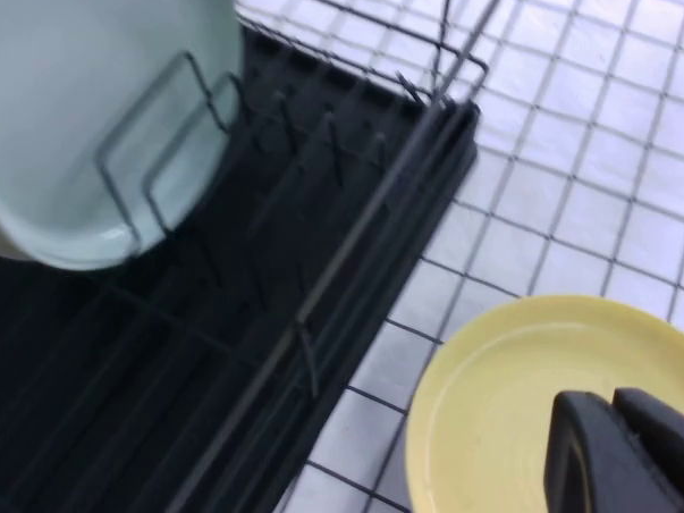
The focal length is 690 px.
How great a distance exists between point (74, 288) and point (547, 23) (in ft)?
1.36

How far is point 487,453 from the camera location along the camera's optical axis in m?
0.37

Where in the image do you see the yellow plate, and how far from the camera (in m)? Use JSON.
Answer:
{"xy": [499, 406], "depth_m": 0.385}

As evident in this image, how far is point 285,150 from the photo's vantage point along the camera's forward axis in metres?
0.48

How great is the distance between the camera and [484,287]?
1.458ft

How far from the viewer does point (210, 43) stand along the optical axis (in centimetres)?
39.4

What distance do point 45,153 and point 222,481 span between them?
0.19m

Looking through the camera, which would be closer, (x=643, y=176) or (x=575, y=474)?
(x=575, y=474)

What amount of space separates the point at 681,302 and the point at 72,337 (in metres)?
0.38

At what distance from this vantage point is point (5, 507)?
14.56 inches

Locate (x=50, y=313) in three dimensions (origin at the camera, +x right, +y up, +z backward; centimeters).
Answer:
(-17.9, -3.5, -42.8)

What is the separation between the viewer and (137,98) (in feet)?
1.23

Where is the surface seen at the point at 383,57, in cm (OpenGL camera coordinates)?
(3.3, 15.5, -54.1)

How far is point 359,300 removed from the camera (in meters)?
0.42

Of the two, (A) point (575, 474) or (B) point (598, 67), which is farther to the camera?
(B) point (598, 67)

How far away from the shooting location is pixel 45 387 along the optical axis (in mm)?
403

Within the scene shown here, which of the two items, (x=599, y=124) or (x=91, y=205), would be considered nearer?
(x=91, y=205)

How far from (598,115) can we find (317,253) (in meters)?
0.24
